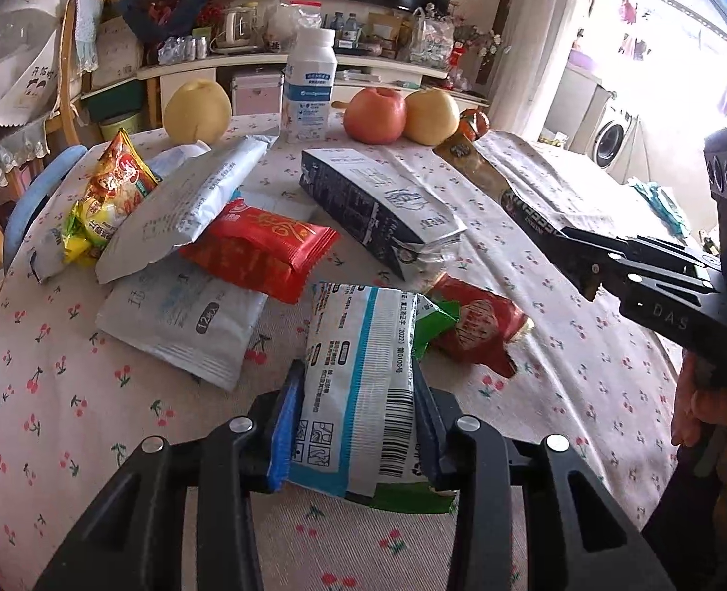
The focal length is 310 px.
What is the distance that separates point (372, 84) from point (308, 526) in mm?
1523

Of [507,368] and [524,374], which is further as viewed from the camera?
[524,374]

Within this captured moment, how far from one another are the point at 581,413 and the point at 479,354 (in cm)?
9.2

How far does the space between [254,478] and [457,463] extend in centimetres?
5.1

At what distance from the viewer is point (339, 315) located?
0.390 ft

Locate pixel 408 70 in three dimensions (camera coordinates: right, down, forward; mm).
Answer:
(229, -1093, 1174)

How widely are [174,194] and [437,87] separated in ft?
5.347

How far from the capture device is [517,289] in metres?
0.210

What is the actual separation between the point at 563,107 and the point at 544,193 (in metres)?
2.119

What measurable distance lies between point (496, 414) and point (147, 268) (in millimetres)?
208

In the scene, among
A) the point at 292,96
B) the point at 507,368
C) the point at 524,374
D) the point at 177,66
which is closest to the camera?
the point at 507,368

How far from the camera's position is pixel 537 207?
315mm

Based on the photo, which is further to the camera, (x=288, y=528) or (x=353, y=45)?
(x=353, y=45)

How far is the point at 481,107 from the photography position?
146.7 cm

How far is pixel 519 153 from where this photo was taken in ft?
1.476

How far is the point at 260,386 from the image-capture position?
0.132 m

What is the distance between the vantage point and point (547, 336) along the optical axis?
18.5cm

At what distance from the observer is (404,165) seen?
30.6cm

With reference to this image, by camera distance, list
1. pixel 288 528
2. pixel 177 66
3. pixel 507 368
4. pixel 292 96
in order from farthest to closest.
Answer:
pixel 177 66
pixel 292 96
pixel 507 368
pixel 288 528

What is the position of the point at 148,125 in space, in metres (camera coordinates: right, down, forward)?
(-0.954, -0.754, 0.942)

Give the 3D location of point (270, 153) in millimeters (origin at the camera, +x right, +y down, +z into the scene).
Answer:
(-95, -147, 280)

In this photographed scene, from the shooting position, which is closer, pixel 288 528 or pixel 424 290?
pixel 288 528

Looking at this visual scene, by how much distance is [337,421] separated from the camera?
0.301 ft
